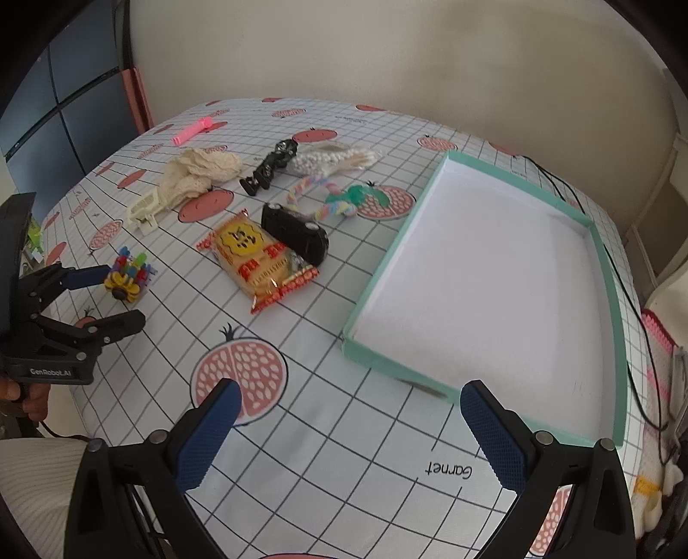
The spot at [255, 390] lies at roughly 15.4 centimeters from the camera.
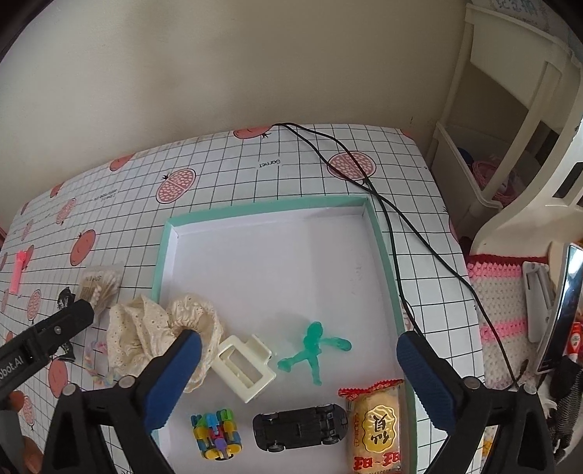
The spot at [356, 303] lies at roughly 21.6 centimeters from the camera.
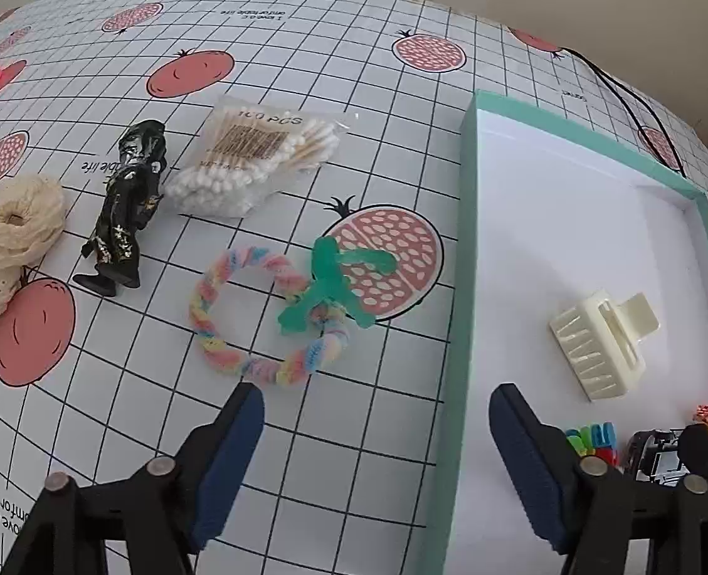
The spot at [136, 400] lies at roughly 15.4 centimeters from the camera.
